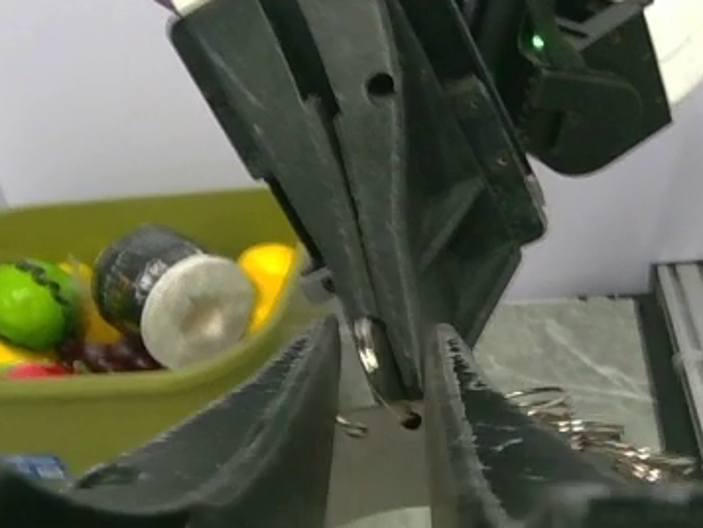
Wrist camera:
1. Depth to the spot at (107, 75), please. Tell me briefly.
Estimated at 799 mm.
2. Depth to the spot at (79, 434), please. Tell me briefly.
Estimated at 551 mm.
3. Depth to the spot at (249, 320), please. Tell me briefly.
Estimated at 678 mm.
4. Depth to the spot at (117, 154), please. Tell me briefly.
Estimated at 847 mm.
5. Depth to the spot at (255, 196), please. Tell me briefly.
Estimated at 725 mm.
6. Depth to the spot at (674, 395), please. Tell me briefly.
Estimated at 641 mm.
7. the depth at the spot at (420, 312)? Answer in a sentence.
It's roughly 167 mm from the lens.
